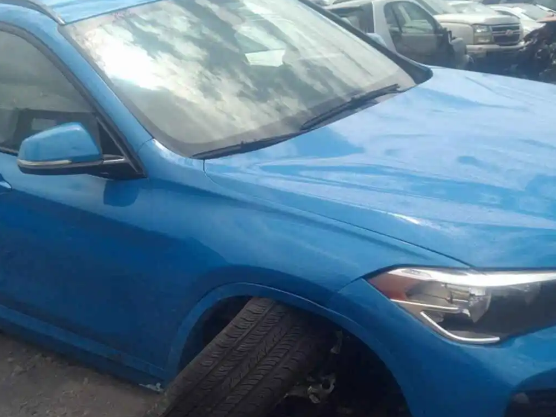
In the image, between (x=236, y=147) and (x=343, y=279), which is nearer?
(x=343, y=279)

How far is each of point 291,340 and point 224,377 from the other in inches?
10.5

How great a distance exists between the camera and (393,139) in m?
2.99

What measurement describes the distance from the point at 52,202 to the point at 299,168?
1056 millimetres

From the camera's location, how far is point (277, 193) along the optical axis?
2624 millimetres

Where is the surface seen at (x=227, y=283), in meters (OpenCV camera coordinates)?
(-0.17, 0.25, 2.68)

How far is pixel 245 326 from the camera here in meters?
2.60

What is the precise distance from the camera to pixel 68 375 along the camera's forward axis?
3789mm

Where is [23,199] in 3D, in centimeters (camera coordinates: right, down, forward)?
(-104, -4, 330)

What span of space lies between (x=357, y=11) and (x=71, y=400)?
9282 millimetres

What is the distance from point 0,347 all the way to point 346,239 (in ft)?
8.32

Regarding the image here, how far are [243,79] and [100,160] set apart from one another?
743 mm

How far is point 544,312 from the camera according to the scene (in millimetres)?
2329

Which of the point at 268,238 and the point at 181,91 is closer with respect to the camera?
the point at 268,238

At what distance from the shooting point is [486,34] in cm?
1484

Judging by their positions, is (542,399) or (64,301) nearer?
(542,399)

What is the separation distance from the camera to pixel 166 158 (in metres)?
2.88

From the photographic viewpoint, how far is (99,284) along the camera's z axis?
122 inches

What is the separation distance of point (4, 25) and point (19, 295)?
116 cm

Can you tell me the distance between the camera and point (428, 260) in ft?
7.59

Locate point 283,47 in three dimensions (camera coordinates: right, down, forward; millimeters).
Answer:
(24, -713, 3680)
